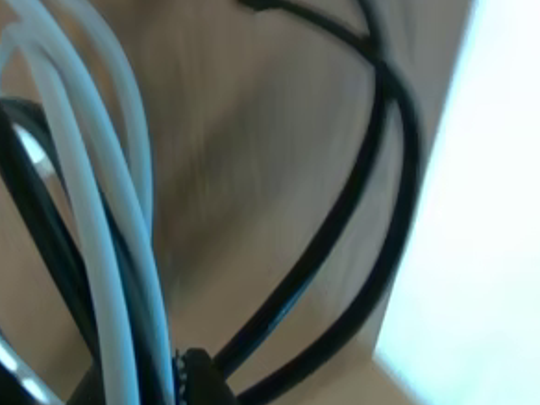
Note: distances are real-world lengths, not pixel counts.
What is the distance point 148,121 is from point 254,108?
0.278 ft

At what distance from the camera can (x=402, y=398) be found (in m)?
0.946

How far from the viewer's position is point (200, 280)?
0.508m

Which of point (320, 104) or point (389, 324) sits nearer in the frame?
point (320, 104)

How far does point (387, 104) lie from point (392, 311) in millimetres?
422

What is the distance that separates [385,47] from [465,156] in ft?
0.600

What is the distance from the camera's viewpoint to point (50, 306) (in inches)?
15.79

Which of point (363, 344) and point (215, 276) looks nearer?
point (215, 276)

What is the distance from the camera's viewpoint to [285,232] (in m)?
0.551

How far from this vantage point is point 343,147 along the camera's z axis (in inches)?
20.32

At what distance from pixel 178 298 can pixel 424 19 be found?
29.2 cm

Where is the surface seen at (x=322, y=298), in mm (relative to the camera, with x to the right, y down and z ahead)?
(56, 108, 707)

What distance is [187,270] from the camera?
0.486m

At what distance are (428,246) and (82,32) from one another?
1.741 feet

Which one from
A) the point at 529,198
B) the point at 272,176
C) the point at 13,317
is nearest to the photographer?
the point at 13,317

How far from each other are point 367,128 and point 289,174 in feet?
0.273

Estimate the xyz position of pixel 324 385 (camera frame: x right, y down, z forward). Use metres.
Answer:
(0.076, 0.273, 0.945)

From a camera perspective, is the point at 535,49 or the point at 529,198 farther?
the point at 529,198

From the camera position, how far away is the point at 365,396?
0.945m

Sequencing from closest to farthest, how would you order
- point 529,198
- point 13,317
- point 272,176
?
point 13,317 < point 272,176 < point 529,198

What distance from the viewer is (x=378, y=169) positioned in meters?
0.584

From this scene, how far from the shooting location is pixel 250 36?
0.361m

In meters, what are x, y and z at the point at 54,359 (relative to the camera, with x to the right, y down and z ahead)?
(-0.166, 0.122, 0.448)
